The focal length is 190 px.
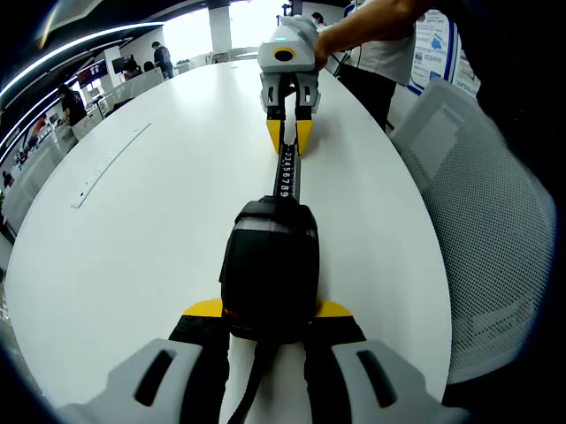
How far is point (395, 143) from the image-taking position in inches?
12.05

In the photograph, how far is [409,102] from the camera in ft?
4.709

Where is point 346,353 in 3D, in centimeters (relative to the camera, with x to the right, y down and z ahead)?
(2.7, 5.3, 5.3)

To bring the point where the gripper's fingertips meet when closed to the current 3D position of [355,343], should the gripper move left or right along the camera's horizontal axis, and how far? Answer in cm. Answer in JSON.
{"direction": "right", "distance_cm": 3.0}

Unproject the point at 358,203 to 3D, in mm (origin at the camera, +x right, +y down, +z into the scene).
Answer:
(97, -13, 201)

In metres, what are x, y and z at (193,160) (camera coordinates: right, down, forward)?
(-0.122, -0.081, 0.254)

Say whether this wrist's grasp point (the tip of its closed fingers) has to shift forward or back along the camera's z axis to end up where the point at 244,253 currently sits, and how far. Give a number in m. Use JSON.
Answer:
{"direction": "back", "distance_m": 0.042}

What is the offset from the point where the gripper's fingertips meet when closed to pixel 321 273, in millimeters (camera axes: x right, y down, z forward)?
(37, -7, 38)

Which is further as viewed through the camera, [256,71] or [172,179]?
[256,71]

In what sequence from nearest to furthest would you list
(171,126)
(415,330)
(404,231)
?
1. (415,330)
2. (404,231)
3. (171,126)

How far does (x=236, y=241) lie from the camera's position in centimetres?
7.6

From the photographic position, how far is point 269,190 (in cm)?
21.3

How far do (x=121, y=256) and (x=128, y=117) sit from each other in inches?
25.05

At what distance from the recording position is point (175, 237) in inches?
6.86

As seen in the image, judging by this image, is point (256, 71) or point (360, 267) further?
point (256, 71)

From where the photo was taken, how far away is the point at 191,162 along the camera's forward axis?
25.1cm

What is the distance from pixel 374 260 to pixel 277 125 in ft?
0.661

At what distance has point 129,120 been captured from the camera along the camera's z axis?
0.441 metres

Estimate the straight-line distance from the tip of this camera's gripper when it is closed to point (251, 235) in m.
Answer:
0.064

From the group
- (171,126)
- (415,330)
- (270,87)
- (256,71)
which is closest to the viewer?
(415,330)

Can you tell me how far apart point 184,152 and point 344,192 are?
9.82 inches

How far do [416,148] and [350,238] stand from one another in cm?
27.4

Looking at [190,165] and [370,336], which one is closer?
[370,336]

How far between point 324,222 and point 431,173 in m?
0.257

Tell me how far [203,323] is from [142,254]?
0.444 ft

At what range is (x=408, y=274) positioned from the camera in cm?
14.7

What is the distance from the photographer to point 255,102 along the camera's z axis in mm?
401
